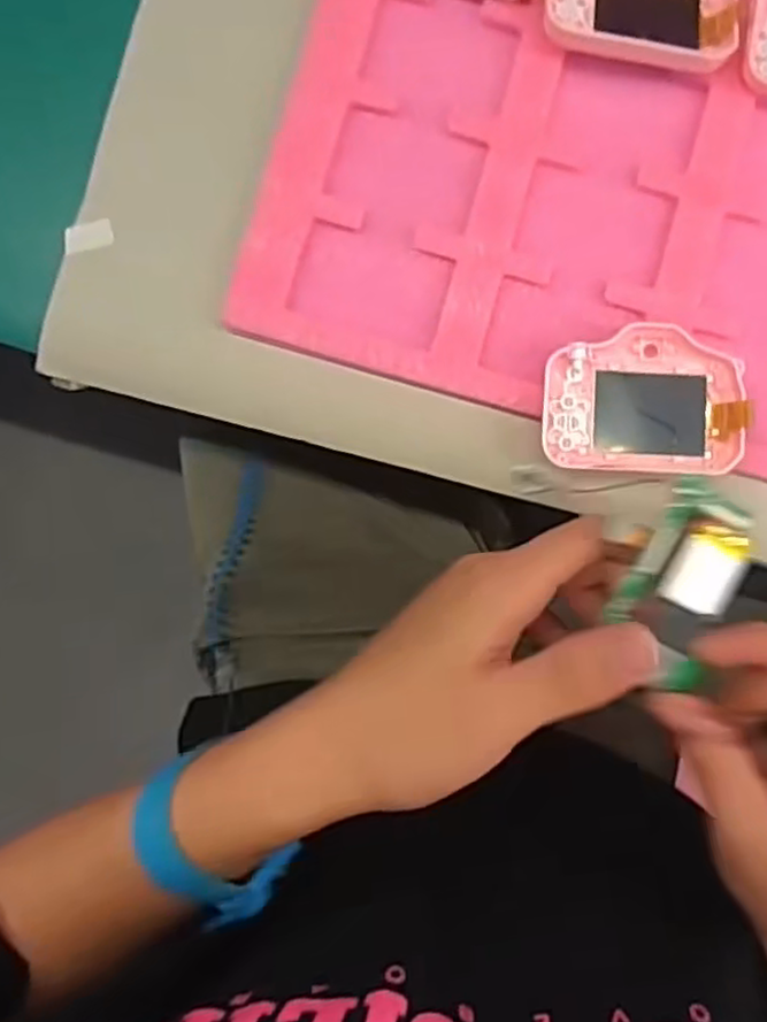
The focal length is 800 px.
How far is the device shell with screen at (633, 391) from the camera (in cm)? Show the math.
Endpoints: (541, 403), (749, 403)
Real size ≈ 8.9 cm
Size in the image = 749 - 541 = 208 px
Distance = focal length × real size / size in the image = 800 × 8.9 / 208 = 34.2 cm
